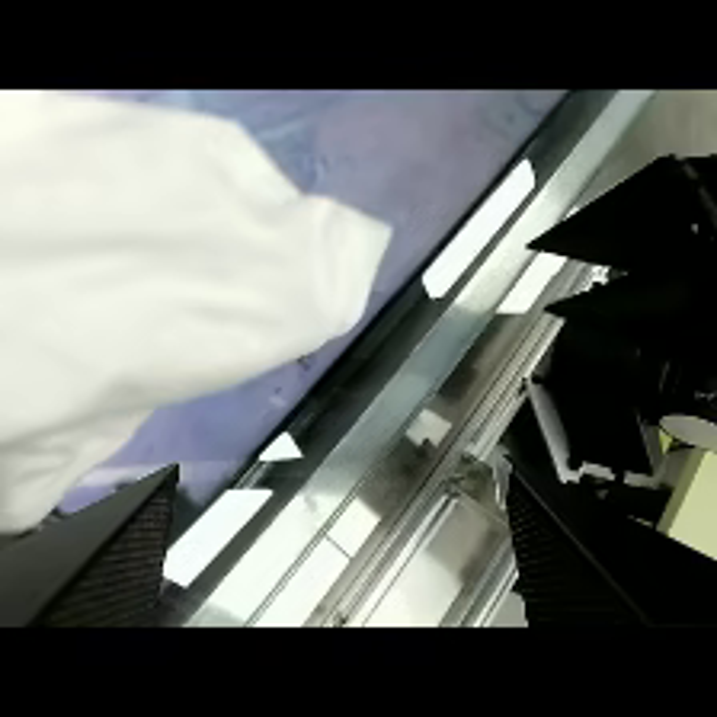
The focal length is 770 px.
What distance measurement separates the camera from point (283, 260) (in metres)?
0.451

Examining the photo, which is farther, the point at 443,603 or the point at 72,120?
the point at 443,603

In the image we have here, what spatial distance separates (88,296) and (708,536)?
879 millimetres

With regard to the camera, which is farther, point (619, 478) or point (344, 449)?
point (619, 478)

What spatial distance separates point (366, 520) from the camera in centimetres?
52.3

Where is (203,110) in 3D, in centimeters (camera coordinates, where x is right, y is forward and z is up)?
(-7.0, 41.3, 14.0)

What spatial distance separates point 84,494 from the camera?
0.379m

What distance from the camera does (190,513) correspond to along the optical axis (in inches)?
16.78

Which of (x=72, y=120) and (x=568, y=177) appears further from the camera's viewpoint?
(x=568, y=177)

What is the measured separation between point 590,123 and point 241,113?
15.52 inches

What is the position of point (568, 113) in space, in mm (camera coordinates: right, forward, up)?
(206, 678, 227)

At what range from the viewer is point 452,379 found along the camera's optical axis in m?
0.585

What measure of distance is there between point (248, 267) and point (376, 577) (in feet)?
0.771

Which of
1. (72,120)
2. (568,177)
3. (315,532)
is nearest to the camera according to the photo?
(72,120)

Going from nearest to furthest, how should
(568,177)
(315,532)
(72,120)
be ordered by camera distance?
(72,120) → (315,532) → (568,177)

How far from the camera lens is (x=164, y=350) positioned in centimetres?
40.3

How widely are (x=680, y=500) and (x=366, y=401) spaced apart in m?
0.551

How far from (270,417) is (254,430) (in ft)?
0.048

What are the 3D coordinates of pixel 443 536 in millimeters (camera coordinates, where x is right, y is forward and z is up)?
(81, 574, -124)

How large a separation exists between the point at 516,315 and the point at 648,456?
0.523 ft

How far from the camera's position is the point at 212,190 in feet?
1.333

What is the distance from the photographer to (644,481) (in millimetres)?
854

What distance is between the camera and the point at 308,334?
48.7 cm
